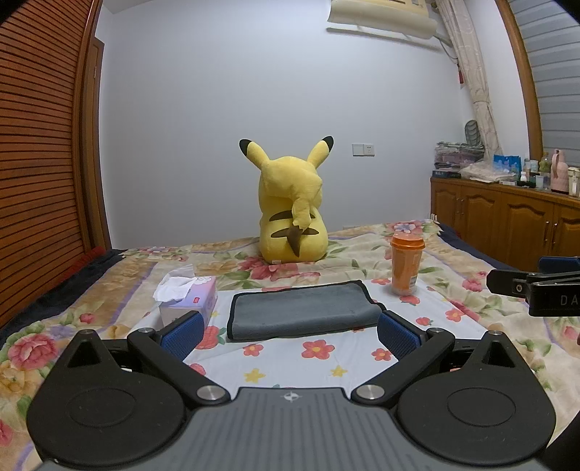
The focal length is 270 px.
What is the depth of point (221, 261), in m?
0.966
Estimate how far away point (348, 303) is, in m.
0.556
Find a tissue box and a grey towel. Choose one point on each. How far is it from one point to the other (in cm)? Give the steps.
Tissue box: pixel (200, 298), depth ≈ 49.6 cm
Grey towel: pixel (339, 306), depth ≈ 54.4 cm
Difference in the image plane ≈ 27.6 cm
Depth difference = 54.4 − 49.6 = 4.8 cm
Distance = √(difference in the image plane² + depth difference²) = √(27.6² + 4.8²) = 28.0 cm
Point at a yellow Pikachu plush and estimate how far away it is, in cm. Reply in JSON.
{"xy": [293, 231], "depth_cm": 82.7}
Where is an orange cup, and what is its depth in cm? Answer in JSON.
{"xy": [407, 246], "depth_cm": 55.1}
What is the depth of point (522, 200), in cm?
101.8
